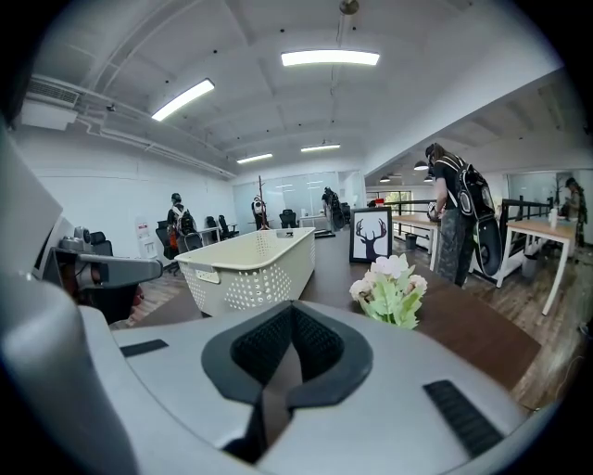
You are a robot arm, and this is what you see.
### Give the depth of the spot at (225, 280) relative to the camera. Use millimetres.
199 millimetres

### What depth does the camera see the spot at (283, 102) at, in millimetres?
2760 millimetres

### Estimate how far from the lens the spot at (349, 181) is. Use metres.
4.848 metres

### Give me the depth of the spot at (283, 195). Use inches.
205.5 inches

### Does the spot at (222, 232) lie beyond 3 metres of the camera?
yes

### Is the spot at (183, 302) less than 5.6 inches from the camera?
no

